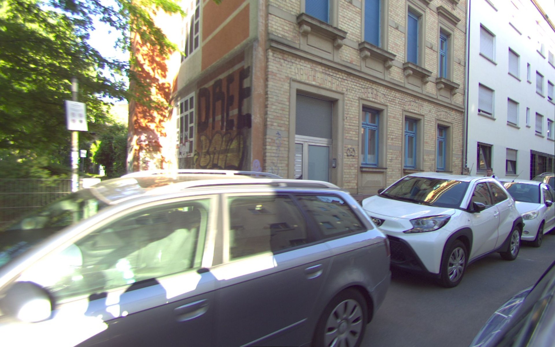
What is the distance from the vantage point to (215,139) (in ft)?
26.5

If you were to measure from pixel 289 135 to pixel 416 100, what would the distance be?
5932 mm

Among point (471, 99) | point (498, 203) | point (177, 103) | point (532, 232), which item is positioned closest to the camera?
point (498, 203)

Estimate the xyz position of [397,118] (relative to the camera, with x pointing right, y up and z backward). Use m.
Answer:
(4.10, 1.66, -9.50)

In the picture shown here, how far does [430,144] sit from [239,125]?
25.4 feet

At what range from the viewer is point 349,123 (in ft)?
26.6

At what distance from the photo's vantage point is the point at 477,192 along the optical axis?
4.58 metres

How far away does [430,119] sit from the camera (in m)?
10.7

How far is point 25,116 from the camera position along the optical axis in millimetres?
6323

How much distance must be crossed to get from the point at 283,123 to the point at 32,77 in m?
5.07

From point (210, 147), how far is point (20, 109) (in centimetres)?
476

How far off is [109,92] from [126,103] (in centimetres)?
42

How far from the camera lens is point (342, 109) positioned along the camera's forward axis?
312 inches

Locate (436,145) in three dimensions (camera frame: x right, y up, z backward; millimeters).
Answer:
(6259, 918, -11025)

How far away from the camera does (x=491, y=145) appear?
14826 millimetres

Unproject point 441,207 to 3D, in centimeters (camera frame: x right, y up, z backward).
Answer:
(244, -53, -417)

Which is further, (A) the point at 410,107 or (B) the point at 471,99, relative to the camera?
(B) the point at 471,99

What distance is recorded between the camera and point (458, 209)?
4.15 metres

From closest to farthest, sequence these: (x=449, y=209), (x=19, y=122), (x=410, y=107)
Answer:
(x=449, y=209) < (x=19, y=122) < (x=410, y=107)

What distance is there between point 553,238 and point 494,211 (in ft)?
14.5

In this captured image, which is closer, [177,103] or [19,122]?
[19,122]

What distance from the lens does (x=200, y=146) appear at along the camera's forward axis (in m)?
9.04

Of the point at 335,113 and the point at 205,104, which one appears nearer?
the point at 335,113
